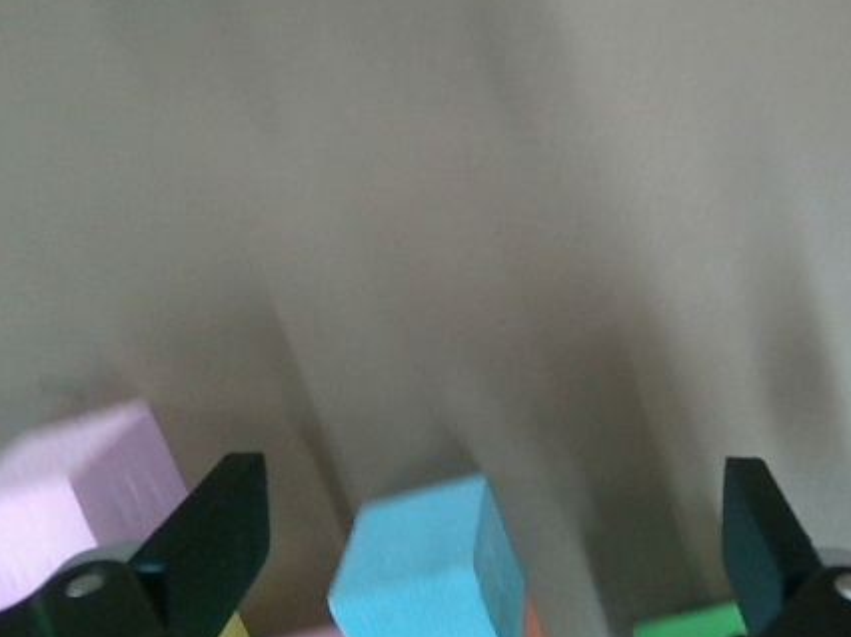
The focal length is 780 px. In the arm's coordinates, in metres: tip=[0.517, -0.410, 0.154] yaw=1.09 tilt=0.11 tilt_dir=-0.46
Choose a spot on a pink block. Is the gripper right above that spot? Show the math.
Pink block: at (90, 480)
Spot straight below the gripper: (518, 281)
Error right in the image ≈ -0.164 m
Error up in the image ≈ -0.063 m
Image right, in the arm's axes = (cos(yaw), sin(yaw)) = (cos(1.09), sin(1.09)) = (0.462, 0.887)
Image up, in the arm's axes = (-sin(yaw), cos(yaw)) = (-0.887, 0.462)
Move = error right · image right + error up · image up = -0.164 · (0.462, 0.887) + (-0.063) · (-0.887, 0.462) = (-0.020, -0.175) m
Goal = tip + move = (0.517, -0.410) + (-0.020, -0.175) = (0.497, -0.585) m
Length of the move = √((-0.020)² + (-0.175)²) = 0.176 m
Lined up (within 0.02 m)? 0.176 ≥ 0.02, so no
